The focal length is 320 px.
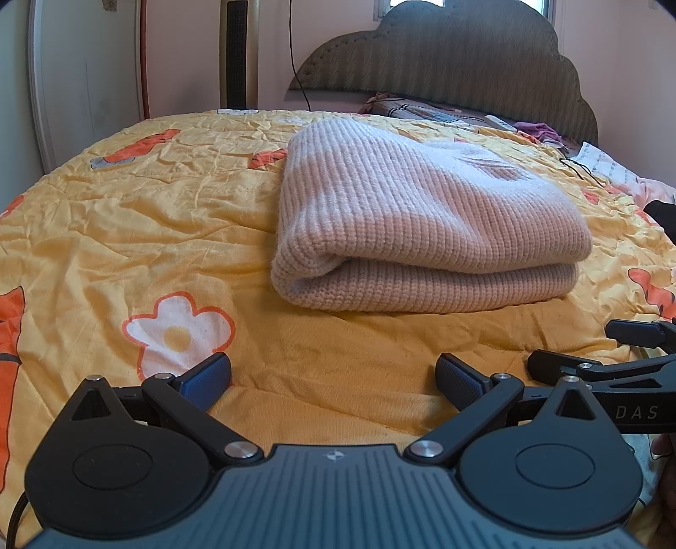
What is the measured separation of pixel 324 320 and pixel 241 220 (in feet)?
0.406

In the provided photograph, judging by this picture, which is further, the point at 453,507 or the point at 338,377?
the point at 338,377

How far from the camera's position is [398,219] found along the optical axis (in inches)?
5.73

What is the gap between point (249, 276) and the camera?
0.619 feet

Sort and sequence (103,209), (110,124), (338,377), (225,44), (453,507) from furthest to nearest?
(110,124), (225,44), (103,209), (338,377), (453,507)

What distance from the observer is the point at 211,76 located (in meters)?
1.165

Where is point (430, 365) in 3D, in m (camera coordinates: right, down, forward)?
(0.048, 0.042, 0.149)

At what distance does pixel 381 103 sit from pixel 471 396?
1321 mm

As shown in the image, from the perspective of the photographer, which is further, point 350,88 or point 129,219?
point 350,88

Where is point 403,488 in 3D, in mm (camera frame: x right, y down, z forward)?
(13, 38, 48)

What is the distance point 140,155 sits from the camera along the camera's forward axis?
0.380m

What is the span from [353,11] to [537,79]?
1094 millimetres

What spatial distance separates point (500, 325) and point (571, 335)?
0.203 ft

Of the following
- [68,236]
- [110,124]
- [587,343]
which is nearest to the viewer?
[587,343]

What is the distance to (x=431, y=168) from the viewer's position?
0.184 metres

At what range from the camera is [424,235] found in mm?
147

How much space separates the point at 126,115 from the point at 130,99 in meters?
0.089

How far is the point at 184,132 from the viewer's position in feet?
1.583

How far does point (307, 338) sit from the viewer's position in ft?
0.503

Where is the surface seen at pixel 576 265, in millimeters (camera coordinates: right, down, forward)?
(183, -11, 187)

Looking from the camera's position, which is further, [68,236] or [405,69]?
[405,69]

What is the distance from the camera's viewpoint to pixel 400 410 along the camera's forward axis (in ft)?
0.424

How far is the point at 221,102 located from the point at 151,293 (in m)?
0.983
